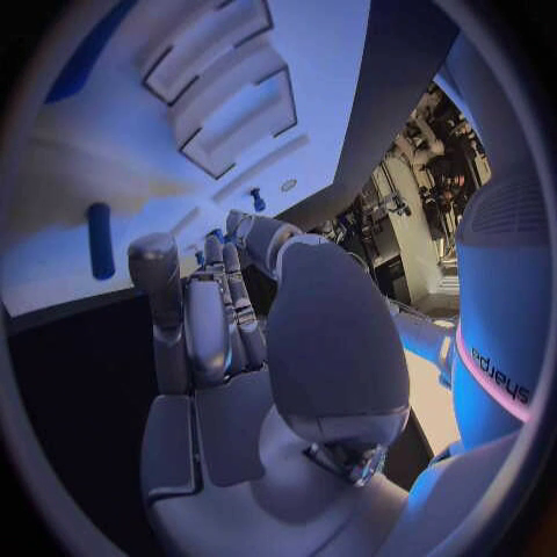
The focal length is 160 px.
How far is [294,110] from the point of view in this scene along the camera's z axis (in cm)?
7.6

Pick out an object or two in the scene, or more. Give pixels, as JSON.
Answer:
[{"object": "blue cylinder", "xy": [101, 240]}]

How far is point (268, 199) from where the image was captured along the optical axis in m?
0.211

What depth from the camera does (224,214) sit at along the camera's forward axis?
0.189 metres

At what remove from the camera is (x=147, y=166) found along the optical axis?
73 millimetres

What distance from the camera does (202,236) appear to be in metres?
0.214

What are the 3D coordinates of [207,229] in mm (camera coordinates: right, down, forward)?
(-95, -54, 202)

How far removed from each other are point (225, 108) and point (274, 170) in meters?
0.096

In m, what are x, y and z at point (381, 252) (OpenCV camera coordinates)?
(0.993, -0.186, 1.258)

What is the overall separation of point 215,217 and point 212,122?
0.422ft

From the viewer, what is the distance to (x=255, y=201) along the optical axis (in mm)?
169

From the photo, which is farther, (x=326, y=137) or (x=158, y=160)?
(x=326, y=137)

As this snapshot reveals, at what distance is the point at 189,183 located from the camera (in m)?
0.113

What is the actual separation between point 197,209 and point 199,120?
10.2 cm

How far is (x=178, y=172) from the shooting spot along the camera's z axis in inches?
3.73

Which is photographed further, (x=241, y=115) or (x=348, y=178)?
(x=348, y=178)

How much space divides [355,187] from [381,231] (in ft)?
4.003
